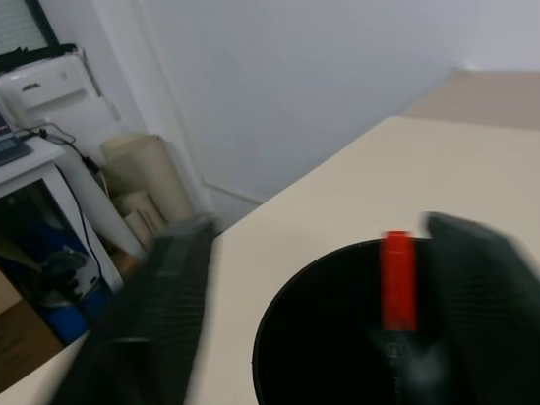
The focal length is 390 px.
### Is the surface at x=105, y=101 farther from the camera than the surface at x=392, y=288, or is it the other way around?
surface at x=105, y=101

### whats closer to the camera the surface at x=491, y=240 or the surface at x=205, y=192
surface at x=491, y=240

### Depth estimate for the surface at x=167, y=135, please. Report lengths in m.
1.29

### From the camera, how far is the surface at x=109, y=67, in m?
1.20

